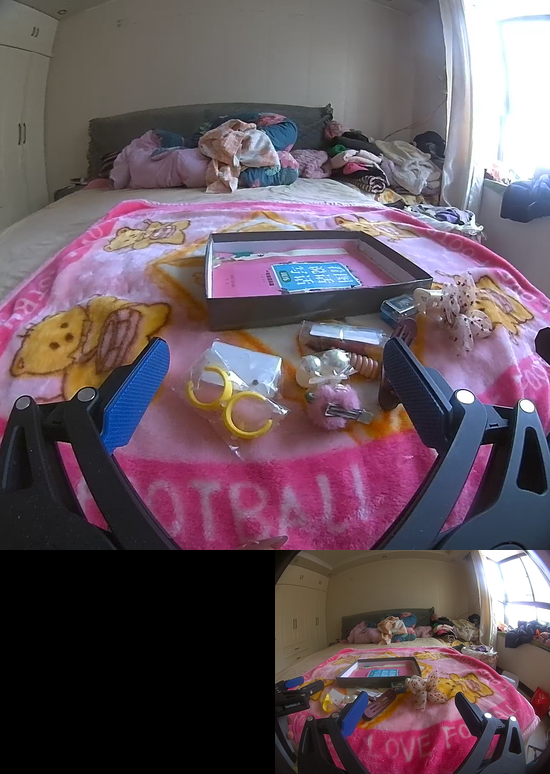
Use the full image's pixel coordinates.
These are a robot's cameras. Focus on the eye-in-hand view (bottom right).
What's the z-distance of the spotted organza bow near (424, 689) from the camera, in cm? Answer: 27.0 cm
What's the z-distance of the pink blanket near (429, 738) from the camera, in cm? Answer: 16.2 cm
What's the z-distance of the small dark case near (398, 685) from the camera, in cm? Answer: 30.0 cm
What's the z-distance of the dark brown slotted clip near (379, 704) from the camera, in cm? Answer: 24.0 cm
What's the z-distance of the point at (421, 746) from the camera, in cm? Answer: 14.8 cm
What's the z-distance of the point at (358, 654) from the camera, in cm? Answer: 74.5 cm
